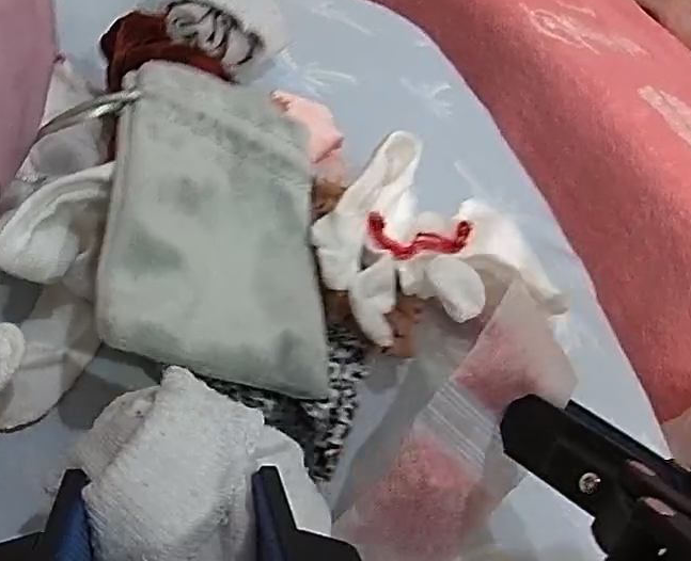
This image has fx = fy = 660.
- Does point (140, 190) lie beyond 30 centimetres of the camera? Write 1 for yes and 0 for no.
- 0
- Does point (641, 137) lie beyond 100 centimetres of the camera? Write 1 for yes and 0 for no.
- 0
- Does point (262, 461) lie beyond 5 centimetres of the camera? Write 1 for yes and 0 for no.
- 1
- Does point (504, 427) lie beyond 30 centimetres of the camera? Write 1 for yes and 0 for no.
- 0
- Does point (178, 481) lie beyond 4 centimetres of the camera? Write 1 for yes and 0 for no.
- 1
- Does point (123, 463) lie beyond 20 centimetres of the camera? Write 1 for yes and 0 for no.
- 0
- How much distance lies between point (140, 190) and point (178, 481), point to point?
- 8.0 centimetres
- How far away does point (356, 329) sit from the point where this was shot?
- 21.2 centimetres
